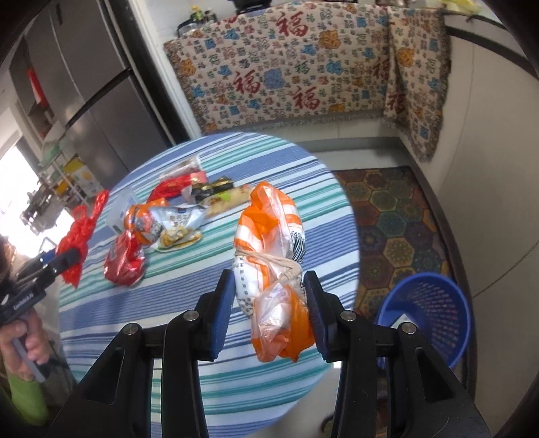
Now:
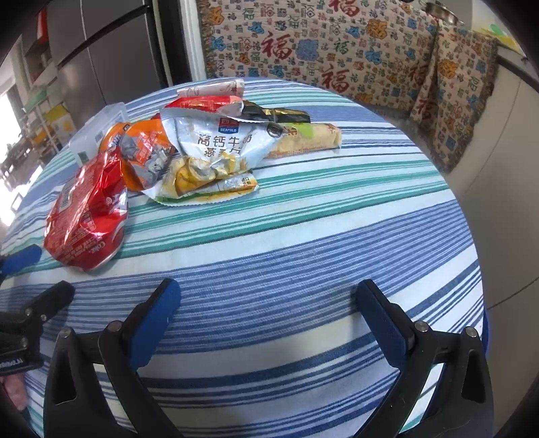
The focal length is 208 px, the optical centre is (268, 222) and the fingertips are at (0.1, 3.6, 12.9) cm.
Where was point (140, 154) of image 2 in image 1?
[146, 226]
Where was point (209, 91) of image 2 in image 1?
[177, 174]
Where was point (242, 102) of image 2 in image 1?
[191, 184]
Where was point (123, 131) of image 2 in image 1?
[134, 213]
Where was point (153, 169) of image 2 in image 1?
[154, 232]
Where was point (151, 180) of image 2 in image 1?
[154, 239]
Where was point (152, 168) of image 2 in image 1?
[154, 232]
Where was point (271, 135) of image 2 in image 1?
[201, 210]
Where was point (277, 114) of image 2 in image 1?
[213, 187]
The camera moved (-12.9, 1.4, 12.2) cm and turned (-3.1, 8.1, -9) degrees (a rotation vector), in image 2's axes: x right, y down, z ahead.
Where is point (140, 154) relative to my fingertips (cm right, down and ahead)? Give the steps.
In image 1: (146, 226)
Lens distortion: too large to triangulate
Depth by eye ~ 13.5 cm
Right of the camera ~ -10.0 cm
Down from the camera ~ -5.4 cm
From the fingertips = (right, down, depth) - fingertips = (-10.0, -5.4, 13.5) - (0.1, 3.6, 12.9) = (-10.1, -9.0, 0.6) cm
Between the fingers? no
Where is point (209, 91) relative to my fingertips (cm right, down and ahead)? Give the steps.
In image 1: (177, 174)
Lens distortion: large, but it mostly cancels out here
Without the rotation = (177, 174) rotated by (3.1, -8.1, 9) degrees = (148, 140)
Disparity in x = 148 - 209 = -61 px
Pixels from centre = 148 - 268 = -120 px
Depth = (focal length * move right - pixels from centre * move ahead) / disparity = (208 * (-12.9) - (-120) * 12.2) / (-61) = (-2683.2 - (-1464)) / (-61) = -1219.2 / (-61) = 20.0 cm
Right of the camera ~ -6.9 cm
Down from the camera ~ -15.2 cm
From the fingertips = (right, down, depth) - fingertips = (-6.9, -15.2, 20.0) - (0.1, 3.6, 12.9) = (-7.0, -18.8, 7.1) cm
Between the fingers? no
